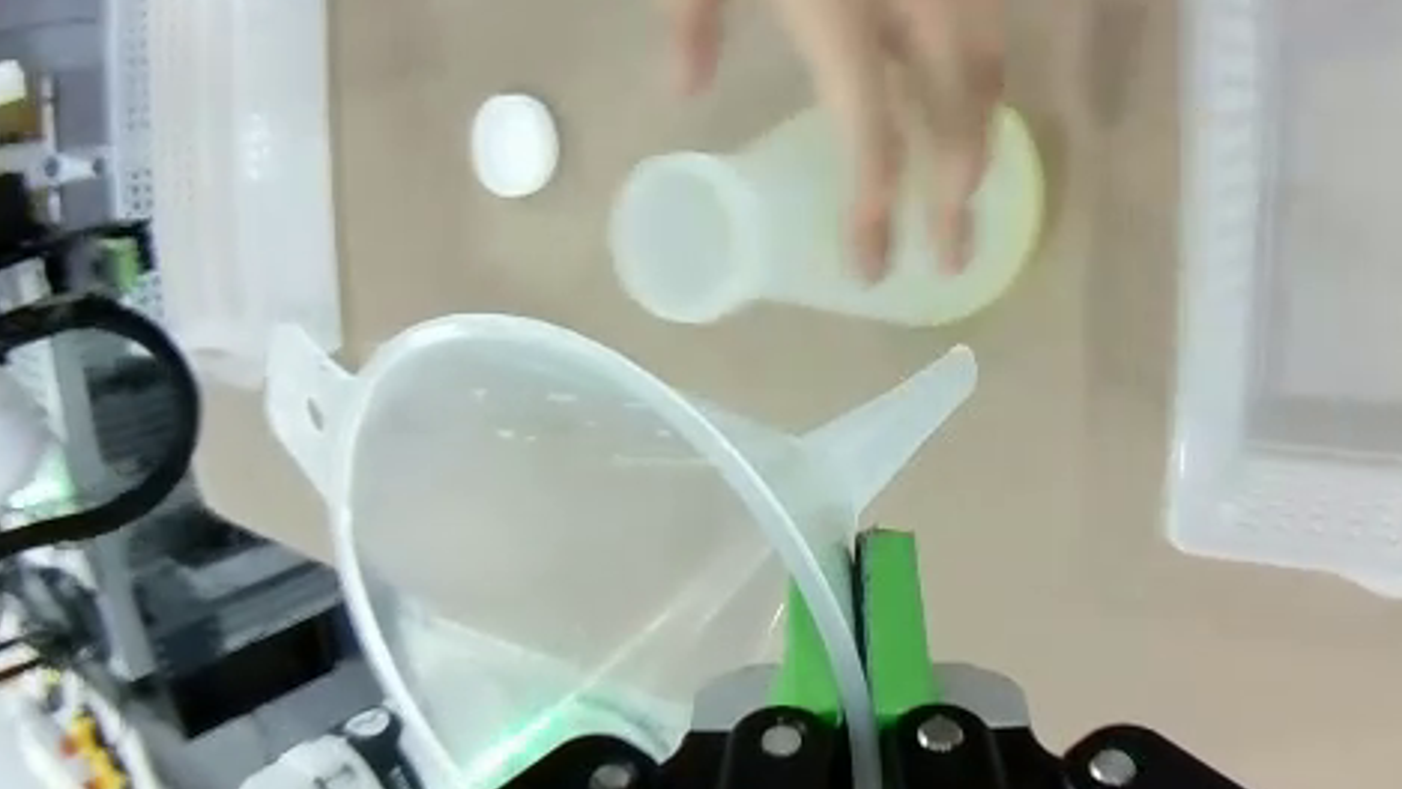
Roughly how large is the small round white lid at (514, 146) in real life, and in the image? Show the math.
Actual size ≈ 5.3 cm
Opposite edges: (514, 94), (514, 195)
Size in pixels = 195 - 94 = 101 px
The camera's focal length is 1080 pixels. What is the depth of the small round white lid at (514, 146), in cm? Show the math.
Depth = focal length × actual size / size in pixels = 1080 × 5.3 / 101 = 56.7 cm
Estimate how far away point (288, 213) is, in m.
0.63
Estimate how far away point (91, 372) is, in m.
1.48
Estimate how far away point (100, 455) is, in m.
1.44
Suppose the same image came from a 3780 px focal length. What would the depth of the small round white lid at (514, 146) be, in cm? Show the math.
Depth = focal length × actual size / size in pixels = 3780 × 5.3 / 101 = 198.4 cm
